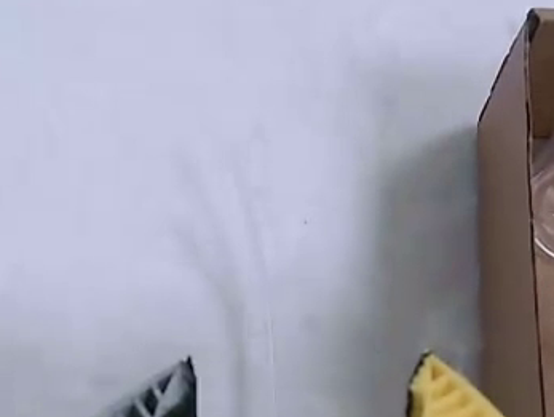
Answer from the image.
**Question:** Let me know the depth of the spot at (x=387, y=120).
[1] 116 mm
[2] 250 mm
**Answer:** [2] 250 mm

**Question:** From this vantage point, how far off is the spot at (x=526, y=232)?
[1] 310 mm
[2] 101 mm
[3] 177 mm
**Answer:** [3] 177 mm

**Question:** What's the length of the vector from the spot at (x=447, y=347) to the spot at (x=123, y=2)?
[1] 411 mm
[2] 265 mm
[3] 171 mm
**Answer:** [3] 171 mm

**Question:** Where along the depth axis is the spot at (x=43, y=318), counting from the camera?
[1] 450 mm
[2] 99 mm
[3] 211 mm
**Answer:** [3] 211 mm

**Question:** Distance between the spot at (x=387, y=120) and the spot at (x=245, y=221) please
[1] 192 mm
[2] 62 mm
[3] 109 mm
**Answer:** [2] 62 mm

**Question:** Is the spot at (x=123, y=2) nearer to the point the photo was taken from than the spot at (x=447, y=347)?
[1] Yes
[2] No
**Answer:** [2] No

